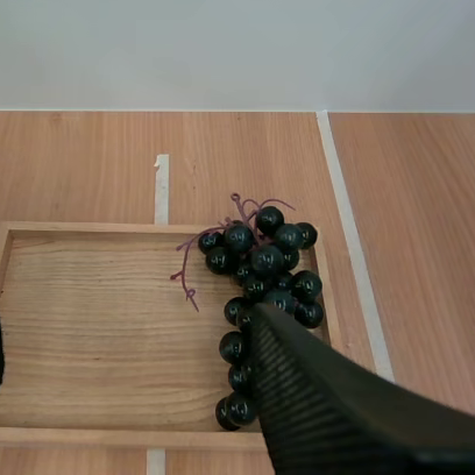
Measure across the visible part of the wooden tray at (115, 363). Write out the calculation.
Physical size ≈ 15.8 cm
Opposite edges: (120, 445), (125, 224)
Size in the image = √((125 − 120)² + (445 − 224)²) = 221 px
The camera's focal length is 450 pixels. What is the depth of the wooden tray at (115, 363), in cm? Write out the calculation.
Distance = focal length × physical size / size in the image = 450 × 15.8 / 221 = 32.2 cm
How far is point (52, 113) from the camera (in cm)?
46.7
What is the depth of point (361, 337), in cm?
33.9
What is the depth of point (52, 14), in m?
0.376
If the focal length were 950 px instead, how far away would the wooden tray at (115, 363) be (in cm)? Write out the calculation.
Distance = focal length × physical size / size in the image = 950 × 15.8 / 221 = 67.9 cm
